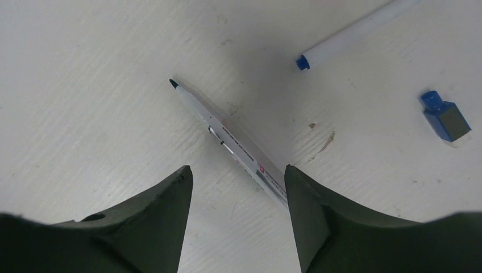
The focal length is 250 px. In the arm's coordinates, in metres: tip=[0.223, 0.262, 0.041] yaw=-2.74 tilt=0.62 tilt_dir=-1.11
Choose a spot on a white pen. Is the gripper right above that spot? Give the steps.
White pen: at (275, 189)
Going straight down, the gripper lands at: (241, 154)
Error right in the image ≈ 0.025 m
Error up in the image ≈ -0.027 m
Image right, in the arm's axes = (cos(yaw), sin(yaw)) = (cos(-2.74), sin(-2.74)) = (-0.920, -0.391)
Image up, in the arm's axes = (-sin(yaw), cos(yaw)) = (0.391, -0.920)
Move = error right × image right + error up × image up = 0.025 × (-0.920, -0.391) + (-0.027) × (0.391, -0.920) = (-0.034, 0.015) m
Goal = tip + move = (0.223, 0.262) + (-0.034, 0.015) = (0.189, 0.277) m
Distance to move = √((-0.034)² + 0.015²) = 0.037 m
Lined up (within 0.02 m)? 0.037 ≥ 0.02, so no
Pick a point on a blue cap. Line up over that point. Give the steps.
Blue cap: at (432, 100)
Going straight down, the gripper lands at: (241, 154)
Error right in the image ≈ 0.120 m
Error up in the image ≈ 0.039 m
Image right, in the arm's axes = (cos(yaw), sin(yaw)) = (cos(-2.74), sin(-2.74)) = (-0.920, -0.391)
Image up, in the arm's axes = (-sin(yaw), cos(yaw)) = (0.391, -0.920)
Move = error right × image right + error up × image up = 0.120 × (-0.920, -0.391) + 0.039 × (0.391, -0.920) = (-0.095, -0.083) m
Goal = tip + move = (0.223, 0.262) + (-0.095, -0.083) = (0.128, 0.179) m
Distance to move = √((-0.095)² + (-0.083)²) = 0.126 m
Lined up already (within 0.02 m)? 0.126 ≥ 0.02, so no
